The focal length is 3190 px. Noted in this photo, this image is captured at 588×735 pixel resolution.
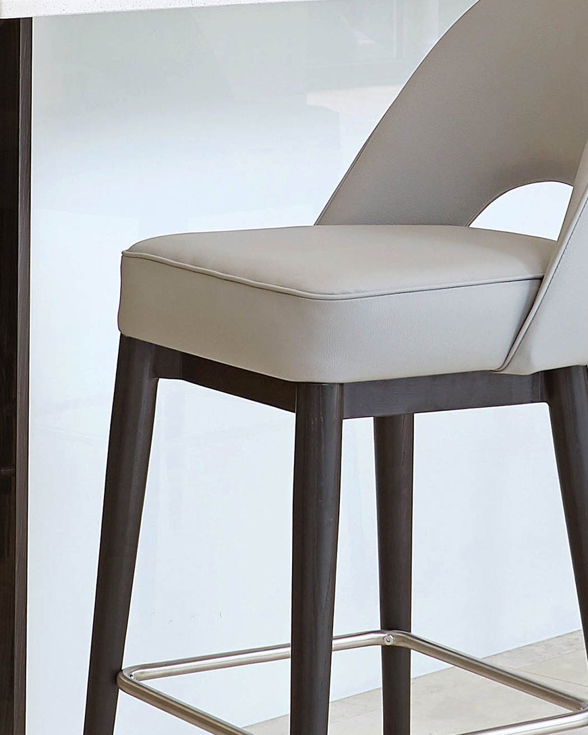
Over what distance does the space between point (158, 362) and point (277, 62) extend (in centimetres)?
114

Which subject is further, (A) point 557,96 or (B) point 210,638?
(B) point 210,638

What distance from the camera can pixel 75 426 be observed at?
13.3 feet

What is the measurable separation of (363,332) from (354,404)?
0.33 ft

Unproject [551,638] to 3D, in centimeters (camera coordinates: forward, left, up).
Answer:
(510, -41, -44)

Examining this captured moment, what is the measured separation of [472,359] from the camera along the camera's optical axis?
294 cm

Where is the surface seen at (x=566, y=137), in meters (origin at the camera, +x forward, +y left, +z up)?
(3.23, -0.28, 0.23)

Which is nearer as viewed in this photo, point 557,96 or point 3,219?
point 557,96

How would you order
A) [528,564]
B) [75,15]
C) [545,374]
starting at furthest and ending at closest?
1. [528,564]
2. [75,15]
3. [545,374]

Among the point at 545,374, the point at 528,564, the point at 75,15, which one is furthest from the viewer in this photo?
the point at 528,564

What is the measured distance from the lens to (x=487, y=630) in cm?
494

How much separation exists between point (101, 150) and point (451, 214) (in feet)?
2.16

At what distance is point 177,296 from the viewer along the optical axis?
120 inches

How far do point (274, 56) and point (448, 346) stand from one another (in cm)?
141

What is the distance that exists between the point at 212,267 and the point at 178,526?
4.28 ft

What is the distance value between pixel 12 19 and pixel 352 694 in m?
1.40

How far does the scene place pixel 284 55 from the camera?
168 inches

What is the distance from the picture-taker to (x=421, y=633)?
15.7 ft

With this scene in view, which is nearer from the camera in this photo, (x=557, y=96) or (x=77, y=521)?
(x=557, y=96)

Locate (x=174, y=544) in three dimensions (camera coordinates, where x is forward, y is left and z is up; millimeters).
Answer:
(4245, 160, -236)

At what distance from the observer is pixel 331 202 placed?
11.5 ft

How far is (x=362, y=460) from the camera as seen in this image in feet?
15.0

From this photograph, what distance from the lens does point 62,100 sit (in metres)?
3.88
